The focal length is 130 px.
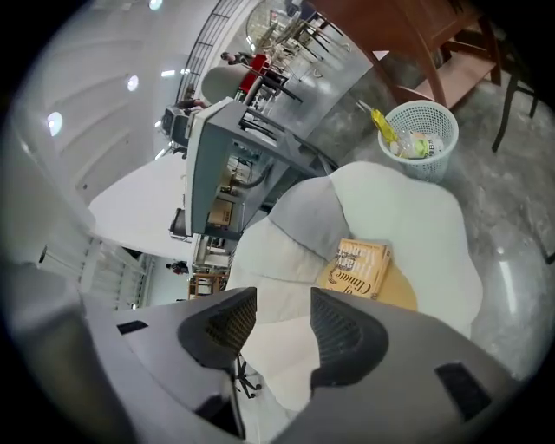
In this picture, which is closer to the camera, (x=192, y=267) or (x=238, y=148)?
(x=192, y=267)

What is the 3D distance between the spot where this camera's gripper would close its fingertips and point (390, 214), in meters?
0.36

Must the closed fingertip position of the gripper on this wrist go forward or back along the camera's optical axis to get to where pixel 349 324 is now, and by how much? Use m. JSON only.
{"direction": "back", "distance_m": 0.048}

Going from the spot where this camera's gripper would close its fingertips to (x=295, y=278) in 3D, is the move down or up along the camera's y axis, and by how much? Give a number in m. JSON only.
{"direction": "down", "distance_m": 0.176}

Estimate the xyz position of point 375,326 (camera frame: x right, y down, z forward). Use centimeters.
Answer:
(4.7, 5.1, 4.5)

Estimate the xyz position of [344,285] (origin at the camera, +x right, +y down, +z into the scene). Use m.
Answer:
(0.195, 0.192, 0.352)

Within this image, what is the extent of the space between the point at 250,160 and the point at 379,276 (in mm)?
1903

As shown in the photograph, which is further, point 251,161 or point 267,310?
point 251,161

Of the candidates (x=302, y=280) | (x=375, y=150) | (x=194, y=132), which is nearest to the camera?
(x=194, y=132)

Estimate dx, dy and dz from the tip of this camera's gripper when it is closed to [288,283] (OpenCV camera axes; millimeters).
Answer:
(40, 195, 401)

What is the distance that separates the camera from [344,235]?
44.0cm

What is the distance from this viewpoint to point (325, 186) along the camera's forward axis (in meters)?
0.43

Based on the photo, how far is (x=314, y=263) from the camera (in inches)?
20.16

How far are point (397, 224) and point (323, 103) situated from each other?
88.2 cm

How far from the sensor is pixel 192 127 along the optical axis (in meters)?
0.29

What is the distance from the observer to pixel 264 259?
1.656ft

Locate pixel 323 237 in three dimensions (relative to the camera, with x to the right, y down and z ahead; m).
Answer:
(0.154, 0.052, 0.447)

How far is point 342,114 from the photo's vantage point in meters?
0.60

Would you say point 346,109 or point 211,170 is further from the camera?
point 346,109

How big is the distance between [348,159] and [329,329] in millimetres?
1026

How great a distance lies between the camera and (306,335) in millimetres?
422

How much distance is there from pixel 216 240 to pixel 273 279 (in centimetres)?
217.5

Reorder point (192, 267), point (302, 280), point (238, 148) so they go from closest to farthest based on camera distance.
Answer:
1. point (302, 280)
2. point (192, 267)
3. point (238, 148)

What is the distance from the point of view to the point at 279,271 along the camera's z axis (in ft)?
1.64

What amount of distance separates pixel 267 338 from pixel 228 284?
0.28 metres

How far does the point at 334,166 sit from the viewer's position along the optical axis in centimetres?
83.0

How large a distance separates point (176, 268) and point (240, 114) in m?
4.74
